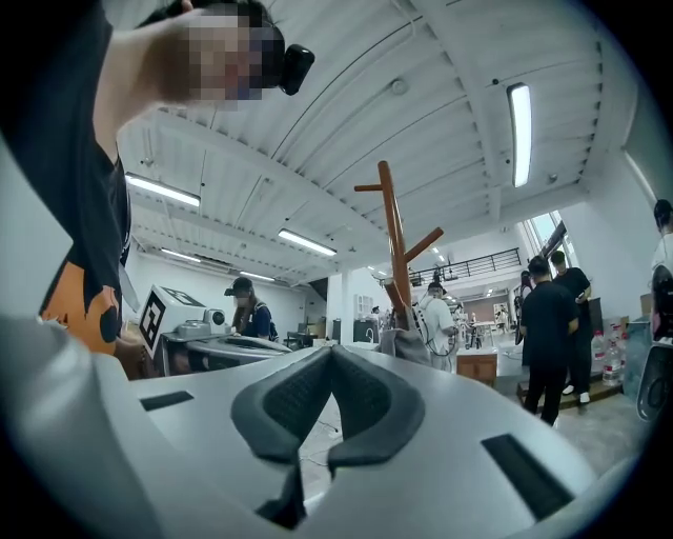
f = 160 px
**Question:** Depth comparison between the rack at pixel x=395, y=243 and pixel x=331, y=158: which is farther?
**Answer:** pixel x=331, y=158

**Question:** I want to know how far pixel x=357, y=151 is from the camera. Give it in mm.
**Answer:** 1484

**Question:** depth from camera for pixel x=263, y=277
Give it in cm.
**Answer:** 492.4

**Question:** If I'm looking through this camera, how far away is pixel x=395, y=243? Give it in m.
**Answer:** 0.320

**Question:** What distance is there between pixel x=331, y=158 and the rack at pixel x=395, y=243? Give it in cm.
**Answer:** 172.5

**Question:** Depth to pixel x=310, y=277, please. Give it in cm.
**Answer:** 477.4

